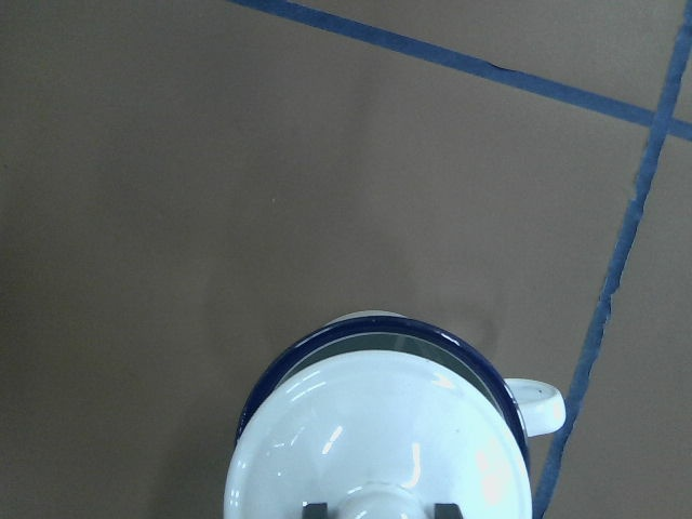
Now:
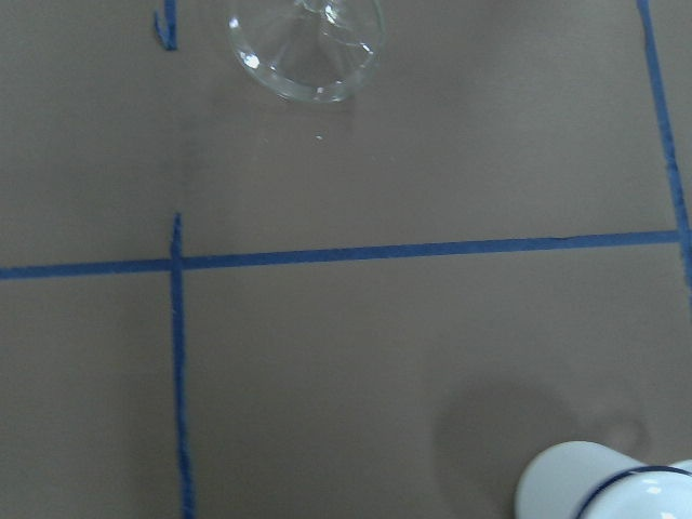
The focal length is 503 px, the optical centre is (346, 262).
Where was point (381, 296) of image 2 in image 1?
[239, 52]
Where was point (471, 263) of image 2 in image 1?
[370, 53]
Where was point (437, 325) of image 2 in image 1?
[294, 114]
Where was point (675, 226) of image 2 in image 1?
[654, 105]
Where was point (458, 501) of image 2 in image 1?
[234, 328]
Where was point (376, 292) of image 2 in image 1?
[236, 44]
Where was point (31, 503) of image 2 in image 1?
out of view
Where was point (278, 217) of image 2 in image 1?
out of view
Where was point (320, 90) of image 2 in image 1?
out of view
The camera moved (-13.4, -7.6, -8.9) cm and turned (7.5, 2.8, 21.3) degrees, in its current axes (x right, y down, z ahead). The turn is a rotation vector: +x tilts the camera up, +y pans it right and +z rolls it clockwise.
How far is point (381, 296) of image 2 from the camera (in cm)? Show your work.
In image 1: (239, 52)
Lens distortion: small
With the camera's turn undone = (239, 52) rotated by (-7.5, -2.8, -21.3) degrees = (162, 177)
Disparity in x = 162 − 381 = -219 px
Pixels from centre = 162 − 346 = -184 px
Depth = (focal length × move right − pixels from centre × move ahead) ÷ disparity = (503 × (-13.4) − (-184) × (-8.9)) ÷ (-219) = (-6740.2 − 1637.6) ÷ (-219) = -8377.8 ÷ (-219) = 38.3 cm
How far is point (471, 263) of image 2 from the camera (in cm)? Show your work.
In image 1: (370, 53)
Lens distortion: small
With the camera's turn undone = (370, 53) rotated by (-7.5, -2.8, -21.3) degrees = (283, 135)
Disparity in x = 283 − 471 = -188 px
Pixels from centre = 283 − 346 = -63 px
Depth = (focal length × move right − pixels from centre × move ahead) ÷ disparity = (503 × (-13.4) − (-63) × (-8.9)) ÷ (-188) = (-6740.2 − 560.7) ÷ (-188) = -7300.9 ÷ (-188) = 38.8 cm
